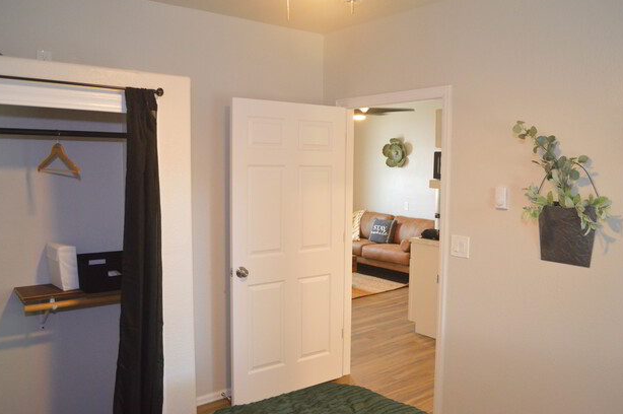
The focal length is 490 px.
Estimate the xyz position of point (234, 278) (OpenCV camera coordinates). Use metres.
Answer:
(-0.51, 0.48, 3.31)

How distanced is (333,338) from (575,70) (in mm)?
2432

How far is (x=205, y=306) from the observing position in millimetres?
3442

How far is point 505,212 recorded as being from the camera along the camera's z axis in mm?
2756

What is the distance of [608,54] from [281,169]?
6.60ft

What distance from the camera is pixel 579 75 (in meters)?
2.41

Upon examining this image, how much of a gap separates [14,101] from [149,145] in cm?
58

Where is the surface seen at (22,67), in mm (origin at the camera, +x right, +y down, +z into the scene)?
(-1259, -608, 2176)

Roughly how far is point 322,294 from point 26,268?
1.93m

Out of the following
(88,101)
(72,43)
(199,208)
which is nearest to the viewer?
(88,101)

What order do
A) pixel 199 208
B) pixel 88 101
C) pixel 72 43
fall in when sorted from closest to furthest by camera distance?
pixel 88 101, pixel 72 43, pixel 199 208

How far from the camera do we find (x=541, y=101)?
257cm

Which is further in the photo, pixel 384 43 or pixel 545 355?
pixel 384 43

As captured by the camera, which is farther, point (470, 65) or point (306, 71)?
point (306, 71)

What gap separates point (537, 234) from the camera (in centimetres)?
262

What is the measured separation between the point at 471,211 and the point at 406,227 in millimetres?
4339

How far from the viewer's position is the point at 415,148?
7.53 metres

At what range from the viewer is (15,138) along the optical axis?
104 inches

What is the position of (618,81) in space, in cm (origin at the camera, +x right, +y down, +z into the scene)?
(141, -58, 227)

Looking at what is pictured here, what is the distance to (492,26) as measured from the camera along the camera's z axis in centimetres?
276

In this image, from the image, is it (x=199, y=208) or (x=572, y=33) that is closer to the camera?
(x=572, y=33)

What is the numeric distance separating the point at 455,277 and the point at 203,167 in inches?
71.0

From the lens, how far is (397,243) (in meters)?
7.37
